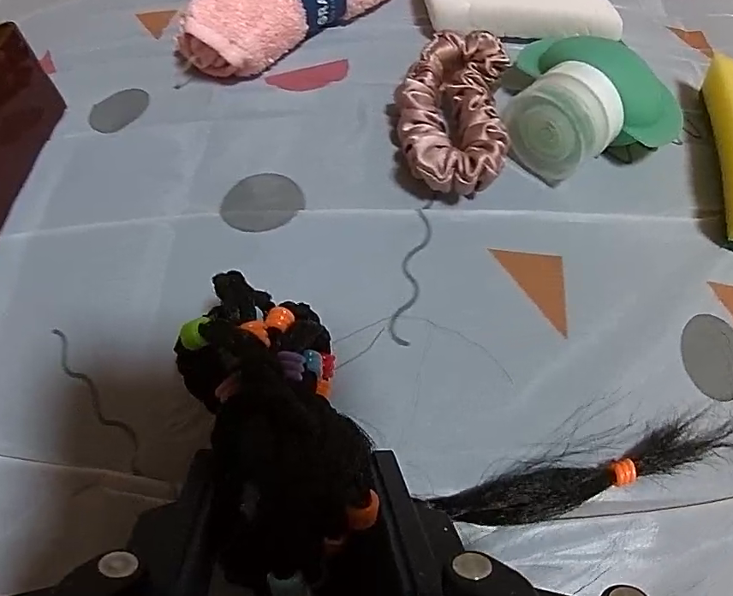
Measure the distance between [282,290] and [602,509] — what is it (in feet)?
0.381

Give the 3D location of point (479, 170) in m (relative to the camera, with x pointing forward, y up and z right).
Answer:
(0.171, 0.042, 0.038)

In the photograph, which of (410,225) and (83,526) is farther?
(410,225)

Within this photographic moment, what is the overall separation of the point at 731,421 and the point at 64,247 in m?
0.243

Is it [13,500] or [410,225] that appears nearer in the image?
[13,500]

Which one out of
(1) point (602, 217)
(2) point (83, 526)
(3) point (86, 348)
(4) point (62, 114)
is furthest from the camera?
(4) point (62, 114)

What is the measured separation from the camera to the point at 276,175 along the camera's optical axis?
0.188 metres

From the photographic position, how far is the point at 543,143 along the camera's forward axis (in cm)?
17.5

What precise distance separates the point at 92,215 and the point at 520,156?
6.44 inches

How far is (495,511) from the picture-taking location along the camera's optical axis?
0.425ft

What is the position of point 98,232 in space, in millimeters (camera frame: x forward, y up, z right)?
(177, 25, -98)

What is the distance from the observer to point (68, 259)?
17.2 centimetres

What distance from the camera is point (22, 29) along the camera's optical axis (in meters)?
0.274

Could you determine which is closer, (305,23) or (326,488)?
(326,488)

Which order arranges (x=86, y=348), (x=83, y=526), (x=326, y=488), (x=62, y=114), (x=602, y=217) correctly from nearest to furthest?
1. (x=326, y=488)
2. (x=83, y=526)
3. (x=86, y=348)
4. (x=602, y=217)
5. (x=62, y=114)

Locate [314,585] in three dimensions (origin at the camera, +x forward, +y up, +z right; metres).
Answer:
(0.097, -0.059, -0.009)

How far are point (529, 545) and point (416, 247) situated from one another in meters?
0.098

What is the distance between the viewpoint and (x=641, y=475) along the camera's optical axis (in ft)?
0.436

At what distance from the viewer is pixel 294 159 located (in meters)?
0.192

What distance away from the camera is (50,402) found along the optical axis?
0.144 m

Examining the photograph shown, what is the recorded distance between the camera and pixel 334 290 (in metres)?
0.164

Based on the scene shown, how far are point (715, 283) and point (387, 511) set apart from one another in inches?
5.97

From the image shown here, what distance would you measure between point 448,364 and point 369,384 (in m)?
0.024
